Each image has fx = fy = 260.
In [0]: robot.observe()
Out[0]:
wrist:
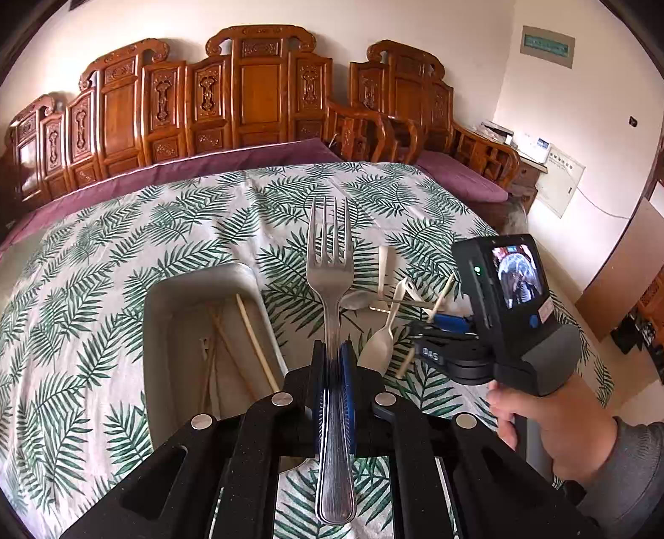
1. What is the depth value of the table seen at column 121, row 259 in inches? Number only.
12.7
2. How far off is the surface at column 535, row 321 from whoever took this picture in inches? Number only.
5.6
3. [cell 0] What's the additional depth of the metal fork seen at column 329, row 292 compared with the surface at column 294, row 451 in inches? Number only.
2.9
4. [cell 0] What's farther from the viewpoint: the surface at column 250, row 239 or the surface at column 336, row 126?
surface at column 336, row 126
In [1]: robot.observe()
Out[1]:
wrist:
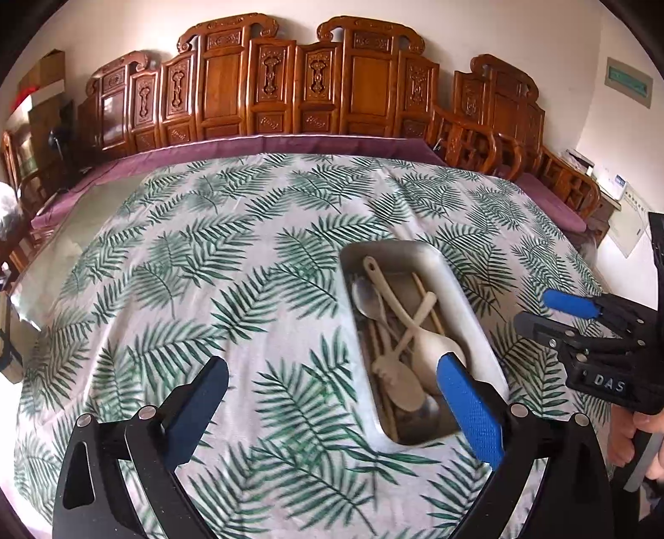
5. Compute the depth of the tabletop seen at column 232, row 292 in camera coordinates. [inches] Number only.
11.3
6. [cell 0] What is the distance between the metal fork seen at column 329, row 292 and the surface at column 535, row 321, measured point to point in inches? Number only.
5.9
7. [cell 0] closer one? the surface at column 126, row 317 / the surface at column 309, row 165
surface at column 126, row 317
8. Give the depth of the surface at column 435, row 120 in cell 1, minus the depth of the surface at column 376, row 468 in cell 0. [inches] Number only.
34.6
